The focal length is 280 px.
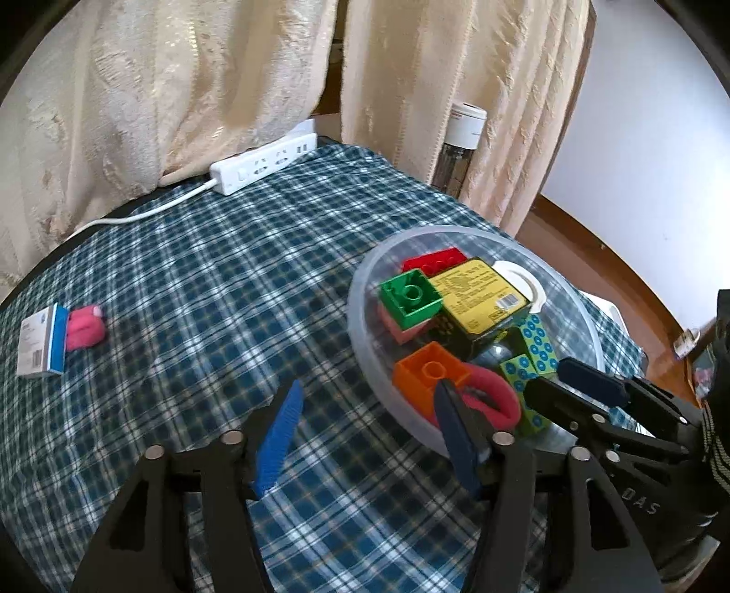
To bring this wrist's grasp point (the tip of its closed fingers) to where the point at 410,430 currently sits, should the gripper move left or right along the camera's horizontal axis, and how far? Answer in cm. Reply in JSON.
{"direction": "right", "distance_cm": 2.4}

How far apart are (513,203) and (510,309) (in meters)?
1.32

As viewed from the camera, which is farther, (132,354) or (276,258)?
(276,258)

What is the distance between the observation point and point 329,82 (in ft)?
1.32

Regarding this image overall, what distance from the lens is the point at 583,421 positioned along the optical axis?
96 mm

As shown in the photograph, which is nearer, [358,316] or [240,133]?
[358,316]

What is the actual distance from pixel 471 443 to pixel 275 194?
352 millimetres

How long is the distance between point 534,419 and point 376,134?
56.4cm

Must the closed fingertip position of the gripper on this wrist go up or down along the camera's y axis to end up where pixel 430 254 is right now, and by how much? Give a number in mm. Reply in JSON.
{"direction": "up", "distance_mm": 83}

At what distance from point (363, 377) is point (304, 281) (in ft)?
0.33

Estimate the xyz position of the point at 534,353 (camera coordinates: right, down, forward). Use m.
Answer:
(0.137, 0.036, 0.197)

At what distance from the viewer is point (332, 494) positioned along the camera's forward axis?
138mm

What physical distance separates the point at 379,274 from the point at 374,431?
12.2 centimetres

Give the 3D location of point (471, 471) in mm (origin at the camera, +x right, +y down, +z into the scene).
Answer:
(30, 46, 66)

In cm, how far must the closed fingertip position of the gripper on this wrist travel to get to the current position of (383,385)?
2.4

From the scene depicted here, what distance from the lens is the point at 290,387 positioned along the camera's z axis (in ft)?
0.35

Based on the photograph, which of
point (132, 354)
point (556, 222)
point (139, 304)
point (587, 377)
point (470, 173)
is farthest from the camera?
point (556, 222)

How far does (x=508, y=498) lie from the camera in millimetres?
49

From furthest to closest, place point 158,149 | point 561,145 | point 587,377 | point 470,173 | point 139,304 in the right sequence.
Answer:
point 561,145 → point 470,173 → point 158,149 → point 139,304 → point 587,377

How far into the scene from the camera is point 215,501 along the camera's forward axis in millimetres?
48

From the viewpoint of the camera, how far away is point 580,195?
172.0cm

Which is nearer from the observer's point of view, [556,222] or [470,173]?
[470,173]

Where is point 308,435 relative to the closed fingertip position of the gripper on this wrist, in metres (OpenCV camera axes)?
(-0.036, 0.044, 0.029)

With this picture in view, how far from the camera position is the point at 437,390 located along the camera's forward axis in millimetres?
109

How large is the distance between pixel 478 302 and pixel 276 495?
0.18 metres

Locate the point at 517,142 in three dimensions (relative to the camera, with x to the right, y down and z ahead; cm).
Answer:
(61.3, -67.8, 87.2)

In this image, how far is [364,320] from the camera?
17.9 cm
